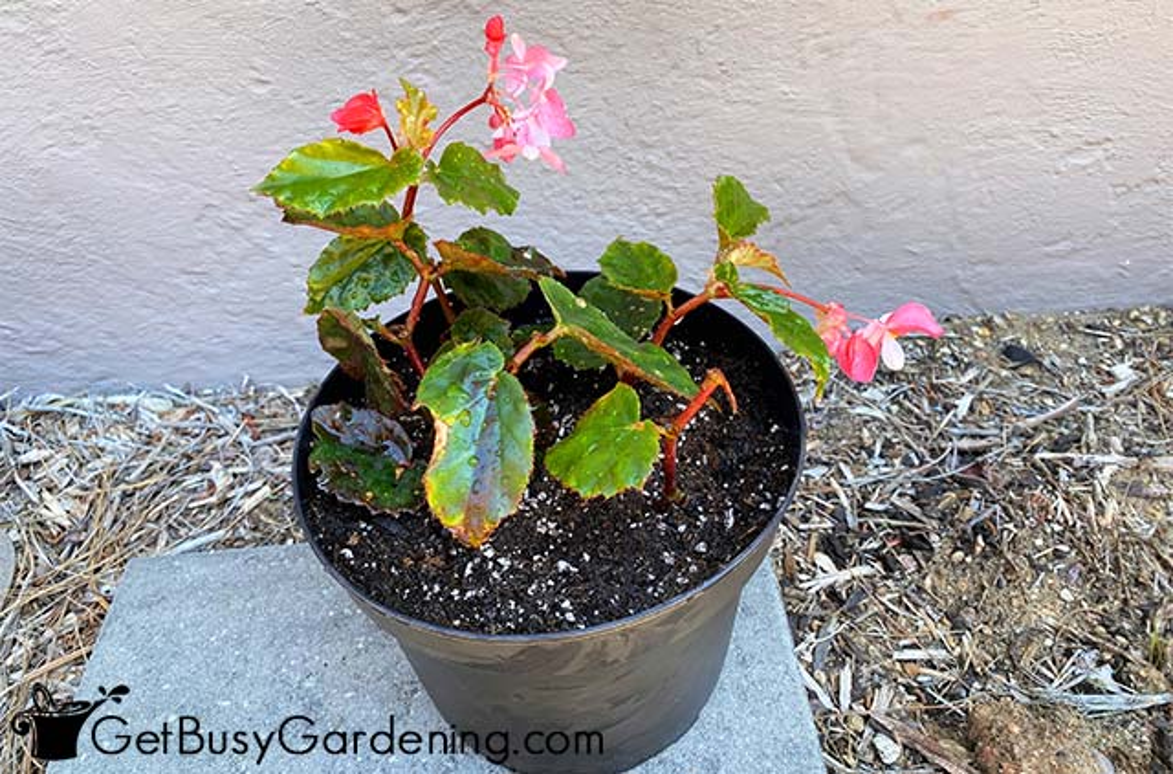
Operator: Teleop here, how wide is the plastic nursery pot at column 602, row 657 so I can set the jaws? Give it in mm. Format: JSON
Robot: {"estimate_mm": 218}
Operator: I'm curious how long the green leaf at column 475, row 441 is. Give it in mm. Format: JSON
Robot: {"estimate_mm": 81}
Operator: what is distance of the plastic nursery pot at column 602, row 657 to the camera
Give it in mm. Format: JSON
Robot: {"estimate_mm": 645}
